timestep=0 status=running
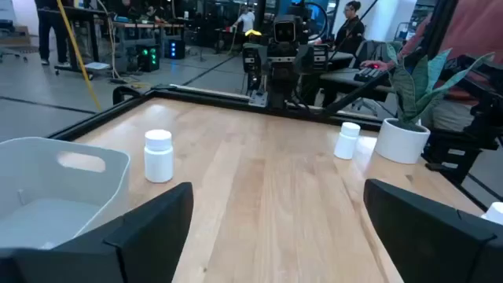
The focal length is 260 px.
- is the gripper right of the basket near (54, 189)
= Yes.
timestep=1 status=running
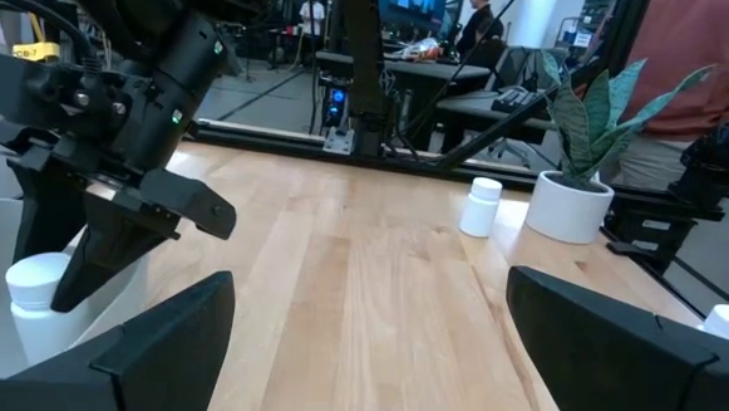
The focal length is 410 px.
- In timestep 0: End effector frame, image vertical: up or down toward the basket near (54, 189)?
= down
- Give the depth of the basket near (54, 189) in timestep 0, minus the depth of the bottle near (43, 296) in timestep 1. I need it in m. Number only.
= 0.085
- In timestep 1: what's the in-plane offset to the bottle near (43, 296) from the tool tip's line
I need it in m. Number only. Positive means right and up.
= (-0.177, -0.070)
